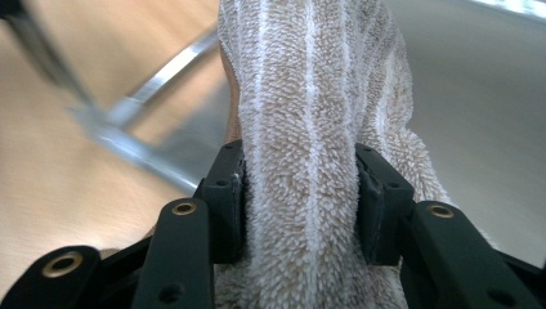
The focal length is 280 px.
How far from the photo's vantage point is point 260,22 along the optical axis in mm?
96

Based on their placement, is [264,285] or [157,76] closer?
[264,285]

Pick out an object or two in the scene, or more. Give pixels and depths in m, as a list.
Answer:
- towel [309, 97]: 0.087 m

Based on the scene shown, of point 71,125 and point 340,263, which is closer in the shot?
point 340,263

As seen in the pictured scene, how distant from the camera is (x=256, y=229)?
75mm

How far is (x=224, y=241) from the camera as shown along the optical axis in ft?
0.243

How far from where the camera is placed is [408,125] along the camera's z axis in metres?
0.150

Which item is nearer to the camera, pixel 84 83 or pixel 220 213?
pixel 220 213

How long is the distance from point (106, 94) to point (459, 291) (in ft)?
0.564

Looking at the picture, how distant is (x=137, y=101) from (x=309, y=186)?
119mm

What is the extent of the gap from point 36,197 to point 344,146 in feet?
0.425

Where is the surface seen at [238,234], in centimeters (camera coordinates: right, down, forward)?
(-0.9, 2.2, 7.5)

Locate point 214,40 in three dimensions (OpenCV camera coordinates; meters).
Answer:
(-0.038, -0.075, 0.183)

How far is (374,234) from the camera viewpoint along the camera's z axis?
7.4 cm

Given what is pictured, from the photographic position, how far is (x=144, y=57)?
0.171m

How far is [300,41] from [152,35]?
0.435ft

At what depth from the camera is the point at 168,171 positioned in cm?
12.9

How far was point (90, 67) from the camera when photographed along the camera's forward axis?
0.164 meters
